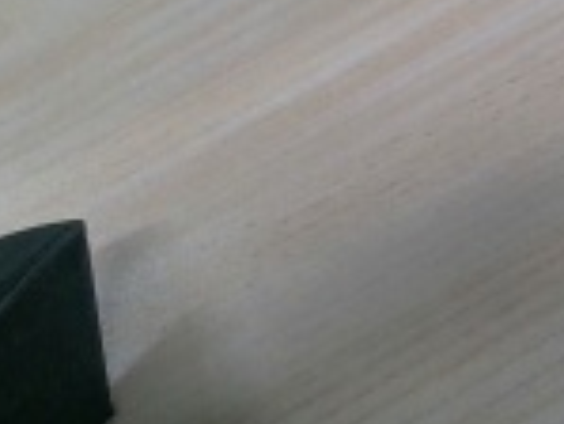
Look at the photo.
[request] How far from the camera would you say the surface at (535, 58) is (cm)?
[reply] 13.6
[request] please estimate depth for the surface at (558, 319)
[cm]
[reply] 11.3
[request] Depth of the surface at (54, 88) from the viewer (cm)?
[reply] 14.0
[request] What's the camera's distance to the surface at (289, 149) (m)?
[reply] 0.131
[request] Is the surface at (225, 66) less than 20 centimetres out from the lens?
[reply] Yep.
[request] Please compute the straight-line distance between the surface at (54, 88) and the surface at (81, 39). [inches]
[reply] 0.4
